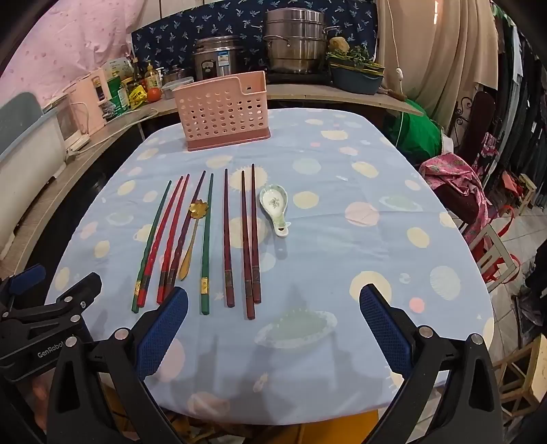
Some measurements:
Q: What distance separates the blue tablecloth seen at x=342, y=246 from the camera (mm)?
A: 233
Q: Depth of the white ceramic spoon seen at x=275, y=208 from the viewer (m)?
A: 0.277
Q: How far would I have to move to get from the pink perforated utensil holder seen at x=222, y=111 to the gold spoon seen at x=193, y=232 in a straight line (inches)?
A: 10.3
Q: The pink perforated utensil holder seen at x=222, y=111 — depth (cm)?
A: 36.5
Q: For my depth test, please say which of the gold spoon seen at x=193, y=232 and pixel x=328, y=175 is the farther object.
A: pixel x=328, y=175
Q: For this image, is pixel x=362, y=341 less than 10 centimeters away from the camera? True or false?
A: False
